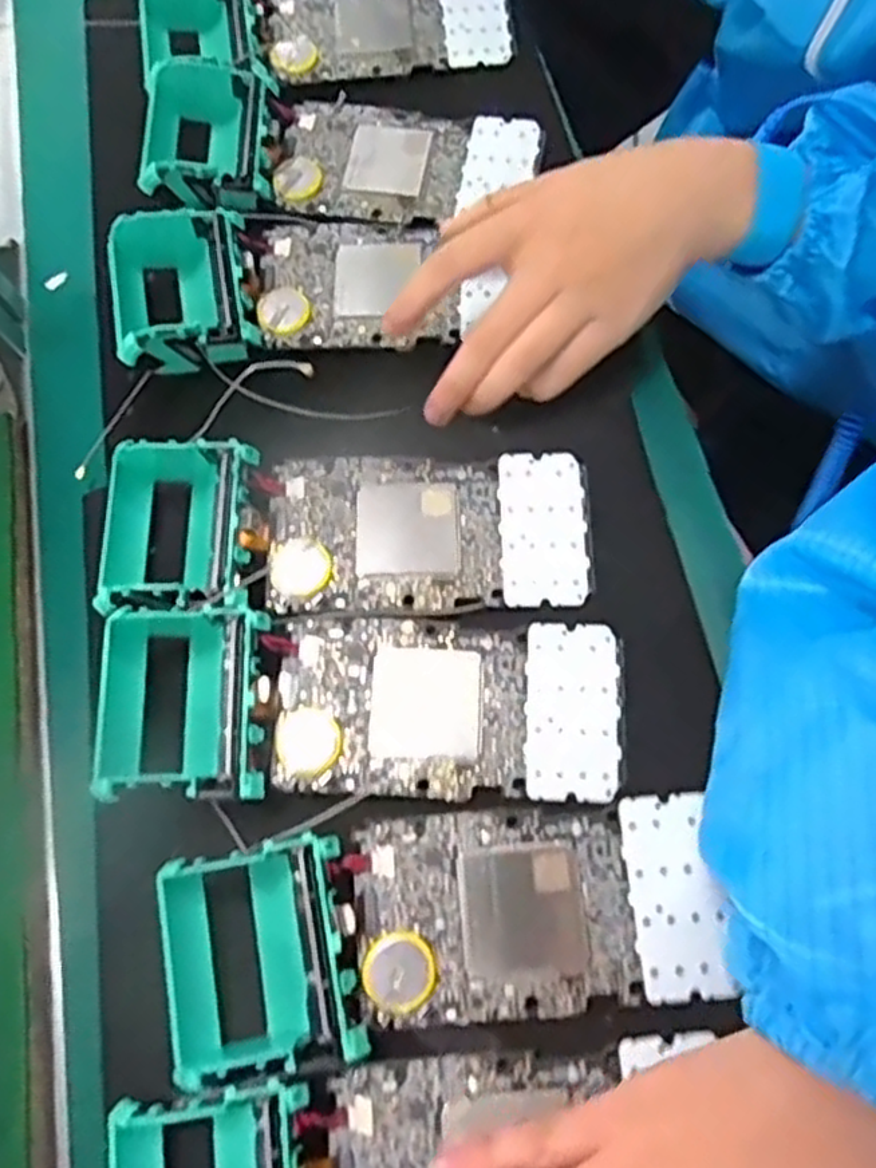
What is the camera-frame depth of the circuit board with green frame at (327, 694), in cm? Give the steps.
Edge pixels: (100, 704), (620, 704)
True size across the line of sight ≈ 19.6 cm
Size in pixels = 620 - 100 = 520 px
Focal length ≈ 890 px
Depth = focal length × true size / size in pixels = 890 × 19.6 / 520 = 33.5 cm
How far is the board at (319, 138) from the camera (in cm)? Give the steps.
Edge pixels: (148, 100), (519, 179)
True size across the line of sight ≈ 18.7 cm
Size in pixels = √((519 - 148)² + (179 - 100)²) = 379 px
Depth = focal length × true size / size in pixels = 890 × 18.7 / 379 = 43.9 cm
